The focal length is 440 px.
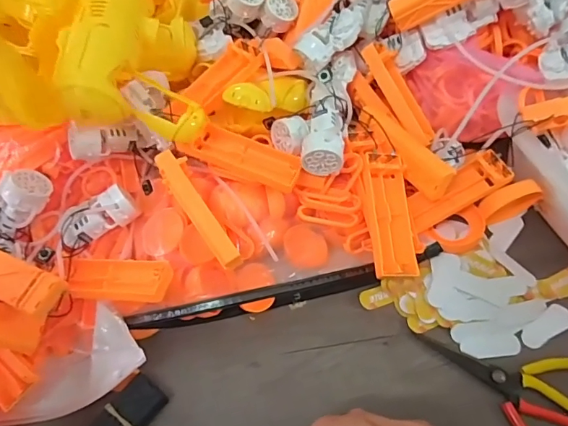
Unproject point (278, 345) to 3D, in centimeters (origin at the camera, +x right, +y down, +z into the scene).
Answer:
(-0.5, 11.7, 39.0)

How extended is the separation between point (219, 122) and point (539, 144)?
0.292 metres

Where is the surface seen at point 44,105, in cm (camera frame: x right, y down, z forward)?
(-19.9, -8.9, 36.4)

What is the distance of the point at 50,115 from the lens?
14.52 inches

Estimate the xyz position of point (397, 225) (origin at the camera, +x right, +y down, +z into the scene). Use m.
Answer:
(0.097, 0.011, 0.380)

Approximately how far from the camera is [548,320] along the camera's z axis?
39.5cm

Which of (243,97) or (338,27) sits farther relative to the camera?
(338,27)

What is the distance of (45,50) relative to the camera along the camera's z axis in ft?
1.285

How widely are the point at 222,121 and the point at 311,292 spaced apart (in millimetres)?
190

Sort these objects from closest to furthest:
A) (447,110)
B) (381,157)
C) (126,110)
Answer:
(126,110), (381,157), (447,110)

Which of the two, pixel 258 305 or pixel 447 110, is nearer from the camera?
pixel 258 305

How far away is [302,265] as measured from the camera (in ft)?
1.336

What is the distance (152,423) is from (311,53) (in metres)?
0.354

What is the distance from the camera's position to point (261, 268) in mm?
404

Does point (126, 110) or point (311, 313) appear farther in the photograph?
point (311, 313)

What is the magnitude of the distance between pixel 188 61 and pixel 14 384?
335mm

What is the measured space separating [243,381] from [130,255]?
0.148 meters

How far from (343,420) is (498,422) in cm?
14.9

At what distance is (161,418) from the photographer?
0.359 metres

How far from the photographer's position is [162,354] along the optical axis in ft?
1.266

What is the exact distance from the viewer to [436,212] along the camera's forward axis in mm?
418

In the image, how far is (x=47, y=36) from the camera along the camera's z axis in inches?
15.37

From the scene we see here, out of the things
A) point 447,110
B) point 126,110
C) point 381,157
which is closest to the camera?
point 126,110
